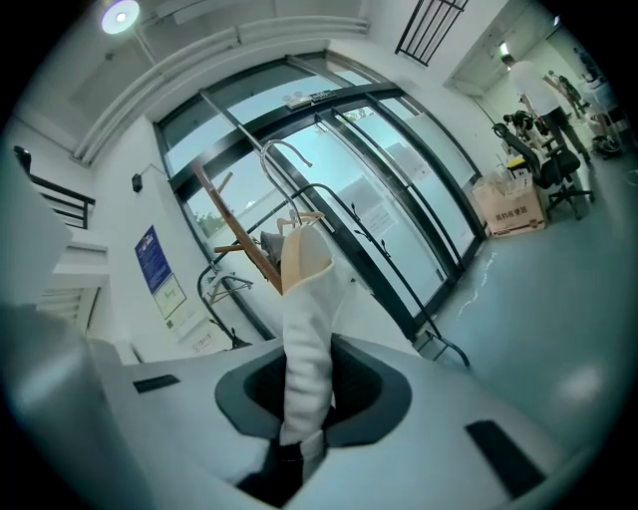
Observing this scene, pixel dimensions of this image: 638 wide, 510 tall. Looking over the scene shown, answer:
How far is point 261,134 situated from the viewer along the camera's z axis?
1262 millimetres

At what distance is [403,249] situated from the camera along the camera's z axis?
1.300 m

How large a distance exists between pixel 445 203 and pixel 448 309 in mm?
1188

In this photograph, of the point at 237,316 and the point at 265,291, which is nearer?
the point at 237,316

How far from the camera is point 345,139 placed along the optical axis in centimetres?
132.9

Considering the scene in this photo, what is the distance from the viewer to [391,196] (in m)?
1.337

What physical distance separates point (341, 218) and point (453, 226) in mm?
1365

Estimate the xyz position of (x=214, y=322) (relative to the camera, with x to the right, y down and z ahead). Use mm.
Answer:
(-655, 394, 800)

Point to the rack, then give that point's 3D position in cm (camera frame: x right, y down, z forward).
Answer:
[240,239], at (-22.6, -5.9, 40.5)

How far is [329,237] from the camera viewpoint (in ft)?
4.061

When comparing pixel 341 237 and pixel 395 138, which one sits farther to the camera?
pixel 395 138

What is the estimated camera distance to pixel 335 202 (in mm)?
1276

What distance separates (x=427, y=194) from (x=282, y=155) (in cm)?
157.3

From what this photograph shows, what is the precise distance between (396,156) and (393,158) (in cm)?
11.0

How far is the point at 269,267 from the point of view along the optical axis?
0.411 metres

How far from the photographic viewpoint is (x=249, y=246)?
0.405 meters

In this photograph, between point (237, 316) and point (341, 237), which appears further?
point (341, 237)

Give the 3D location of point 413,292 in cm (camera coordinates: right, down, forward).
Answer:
(60.0, 20.8, 85.7)

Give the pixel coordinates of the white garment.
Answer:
(304, 338)
